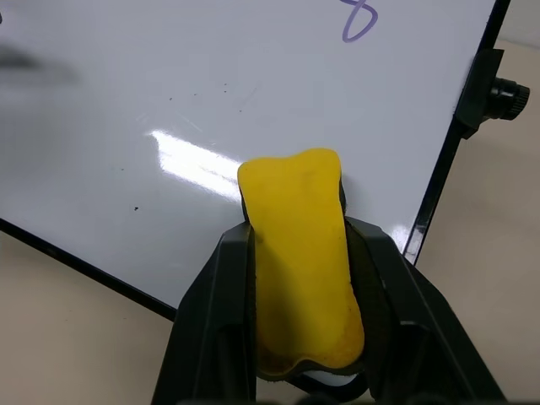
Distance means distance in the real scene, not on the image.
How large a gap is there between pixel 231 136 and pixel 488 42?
113mm

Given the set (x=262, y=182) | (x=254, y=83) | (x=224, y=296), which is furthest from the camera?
(x=254, y=83)

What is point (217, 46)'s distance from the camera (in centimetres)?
15.0

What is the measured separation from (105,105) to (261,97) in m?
0.070

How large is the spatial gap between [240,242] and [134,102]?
99 millimetres

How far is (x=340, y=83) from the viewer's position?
14.0 cm

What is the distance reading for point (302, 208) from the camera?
9.8 centimetres

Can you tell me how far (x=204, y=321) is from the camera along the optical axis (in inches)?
2.50

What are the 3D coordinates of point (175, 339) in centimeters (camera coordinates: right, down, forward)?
(-1.7, 2.6, 6.2)

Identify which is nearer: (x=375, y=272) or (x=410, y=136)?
(x=375, y=272)

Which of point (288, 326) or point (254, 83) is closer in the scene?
point (288, 326)

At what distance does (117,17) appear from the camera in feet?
0.521

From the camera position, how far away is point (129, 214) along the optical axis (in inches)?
5.30

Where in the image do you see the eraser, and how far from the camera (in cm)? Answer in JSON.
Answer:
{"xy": [300, 252], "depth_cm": 9.0}

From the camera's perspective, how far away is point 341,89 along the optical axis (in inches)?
5.47

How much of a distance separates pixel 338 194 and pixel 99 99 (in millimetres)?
118

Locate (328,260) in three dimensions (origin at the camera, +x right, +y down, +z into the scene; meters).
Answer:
(0.017, 0.015, 0.088)

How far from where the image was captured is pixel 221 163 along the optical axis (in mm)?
138
